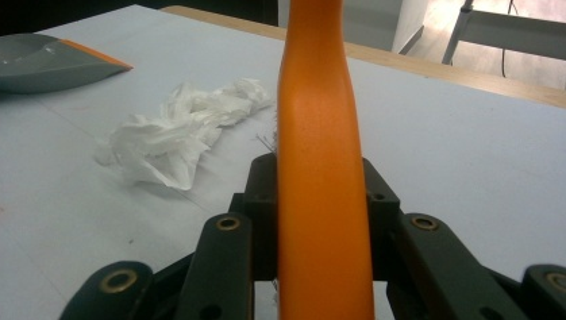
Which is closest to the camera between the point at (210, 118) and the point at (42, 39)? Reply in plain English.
Weighing the point at (210, 118) against the point at (42, 39) for camera distance, the nearer is the point at (210, 118).
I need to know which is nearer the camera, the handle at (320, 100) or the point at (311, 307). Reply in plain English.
Of the handle at (320, 100) and the point at (311, 307), the lower depth value goes to the point at (311, 307).
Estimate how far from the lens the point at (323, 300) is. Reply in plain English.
Relative to the camera, the point at (323, 300) sits at a depth of 6.4cm.
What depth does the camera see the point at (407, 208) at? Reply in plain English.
The distance between the camera and the point at (407, 208) comes out to 21.7cm.
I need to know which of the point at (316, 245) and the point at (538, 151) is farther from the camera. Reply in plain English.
Between the point at (316, 245) and the point at (538, 151), the more distant from the lens is the point at (538, 151).
